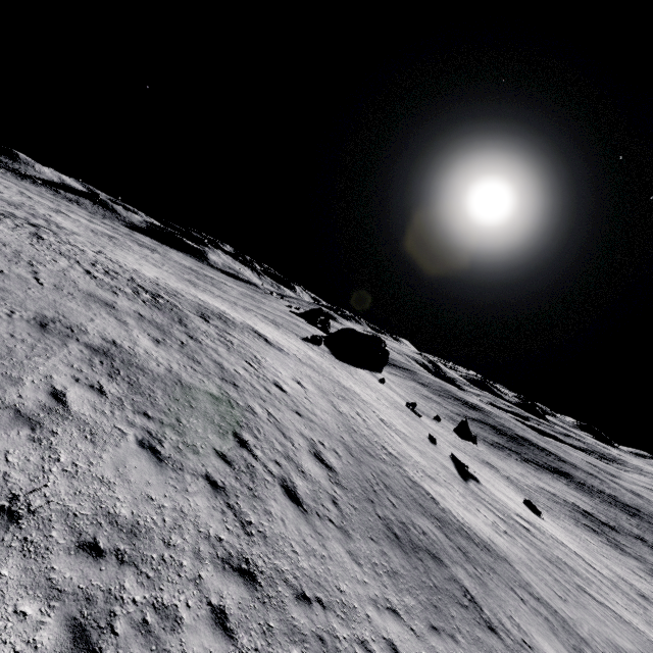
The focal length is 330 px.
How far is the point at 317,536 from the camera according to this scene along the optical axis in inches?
342

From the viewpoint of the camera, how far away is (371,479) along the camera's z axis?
13.7 meters

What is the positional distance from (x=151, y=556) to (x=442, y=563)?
9.89 meters

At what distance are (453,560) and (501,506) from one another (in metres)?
17.0

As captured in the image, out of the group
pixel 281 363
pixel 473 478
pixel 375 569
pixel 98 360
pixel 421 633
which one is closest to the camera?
pixel 421 633

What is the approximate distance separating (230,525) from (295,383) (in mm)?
12506

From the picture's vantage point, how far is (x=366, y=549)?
31.4 ft

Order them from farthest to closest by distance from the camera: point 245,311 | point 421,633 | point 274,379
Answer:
point 245,311 > point 274,379 > point 421,633

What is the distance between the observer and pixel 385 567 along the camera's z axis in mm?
9359

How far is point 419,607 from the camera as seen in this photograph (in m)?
8.75

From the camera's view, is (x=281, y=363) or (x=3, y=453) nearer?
(x=3, y=453)

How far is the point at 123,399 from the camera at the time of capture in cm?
890

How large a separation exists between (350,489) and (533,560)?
12.7 metres

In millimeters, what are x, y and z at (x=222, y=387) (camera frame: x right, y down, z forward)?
(-4148, 2432, 13078)

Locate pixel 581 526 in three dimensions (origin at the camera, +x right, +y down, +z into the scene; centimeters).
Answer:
(3421, 2694, 4388)

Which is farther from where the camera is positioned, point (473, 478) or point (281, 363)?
point (473, 478)

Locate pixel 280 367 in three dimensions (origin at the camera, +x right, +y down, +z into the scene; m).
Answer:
(-2.98, 2.65, 20.97)

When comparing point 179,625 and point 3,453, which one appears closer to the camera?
point 179,625

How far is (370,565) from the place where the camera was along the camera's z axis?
9047 mm

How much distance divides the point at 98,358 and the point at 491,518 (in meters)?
22.0

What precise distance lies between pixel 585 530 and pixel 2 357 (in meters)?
61.1

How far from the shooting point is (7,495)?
5.00 metres

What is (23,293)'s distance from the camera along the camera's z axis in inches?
448
